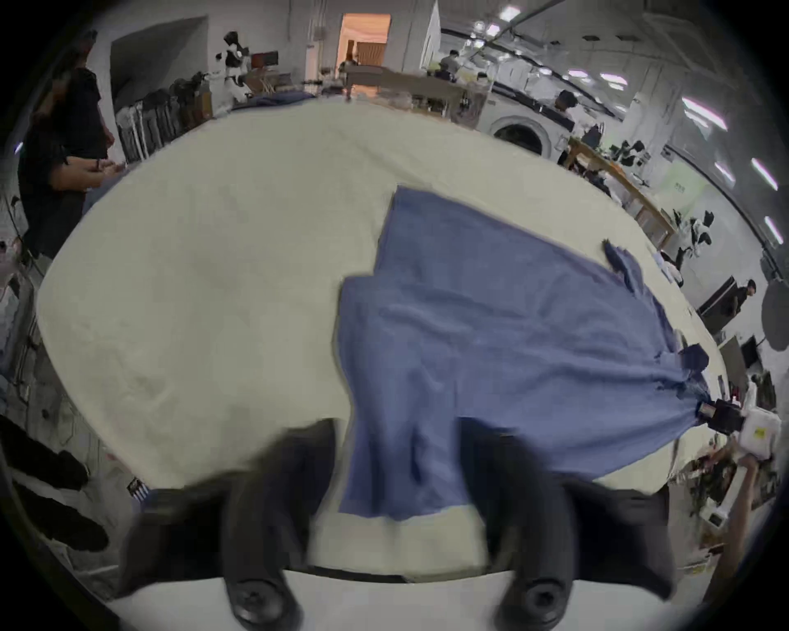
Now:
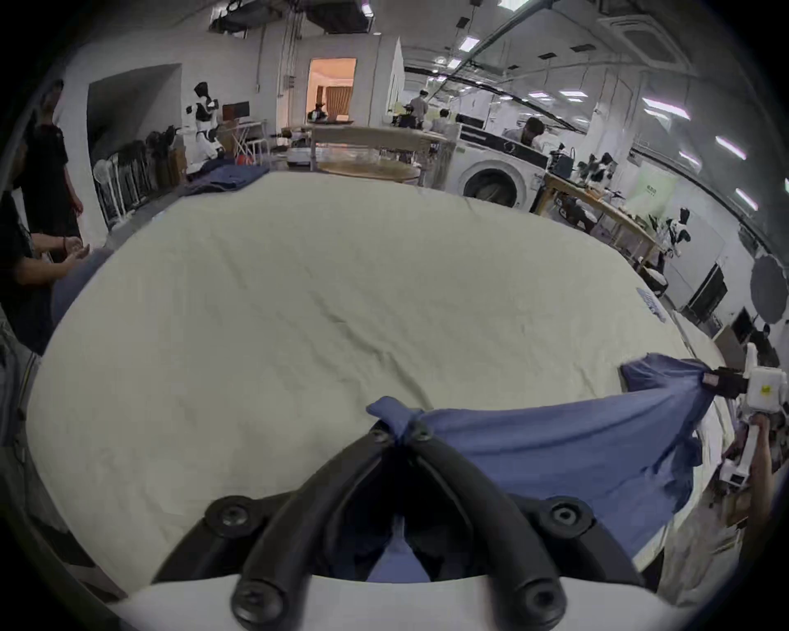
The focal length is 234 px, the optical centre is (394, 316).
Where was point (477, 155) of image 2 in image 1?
[507, 109]
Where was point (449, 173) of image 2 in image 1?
[478, 125]
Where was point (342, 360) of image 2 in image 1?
[389, 180]
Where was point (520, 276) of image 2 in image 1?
[533, 185]
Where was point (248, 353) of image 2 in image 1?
[310, 172]
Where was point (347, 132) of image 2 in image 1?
[382, 77]
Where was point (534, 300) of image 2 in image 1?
[544, 199]
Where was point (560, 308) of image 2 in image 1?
[568, 213]
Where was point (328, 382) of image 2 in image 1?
[377, 188]
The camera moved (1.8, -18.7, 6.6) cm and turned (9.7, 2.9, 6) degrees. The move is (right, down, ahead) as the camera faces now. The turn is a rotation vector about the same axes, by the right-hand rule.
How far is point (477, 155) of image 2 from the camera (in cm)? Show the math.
In image 1: (507, 109)
Lens distortion: too large to triangulate
Depth by eye ≈ 106.5 cm
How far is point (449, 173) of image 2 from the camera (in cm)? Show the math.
In image 1: (478, 125)
Lens distortion: too large to triangulate
Depth by eye ≈ 117.7 cm
